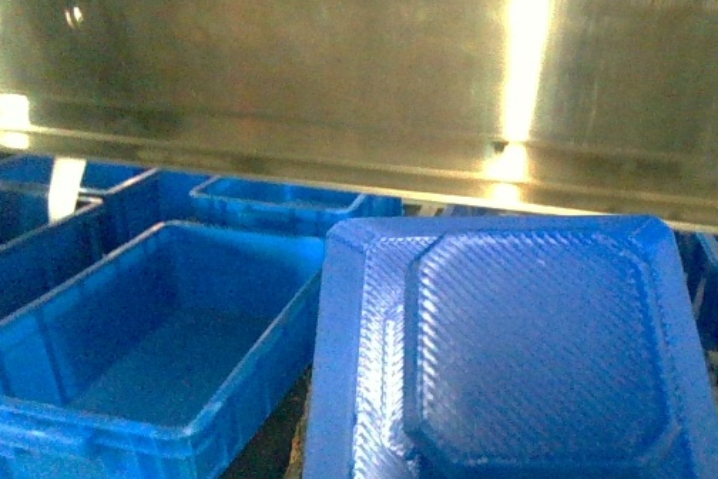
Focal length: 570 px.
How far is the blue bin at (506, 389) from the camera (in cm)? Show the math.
Real size ≈ 4.5 cm
Edge pixels: (314, 389), (707, 389)
Apparent size = 707 − 314 = 393 px
Distance from the camera = focal length × real size ÷ apparent size = 570 × 4.5 ÷ 393 = 6.5 cm
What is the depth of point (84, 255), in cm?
97.3
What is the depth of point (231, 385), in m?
0.590
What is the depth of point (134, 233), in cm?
107.9
